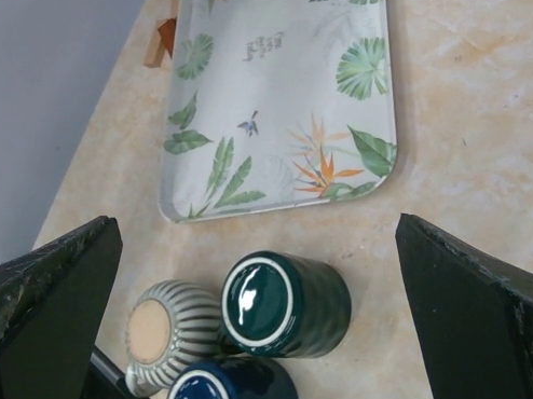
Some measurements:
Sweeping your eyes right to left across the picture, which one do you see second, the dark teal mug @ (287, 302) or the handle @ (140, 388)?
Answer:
The handle
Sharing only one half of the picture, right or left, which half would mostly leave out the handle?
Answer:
Right
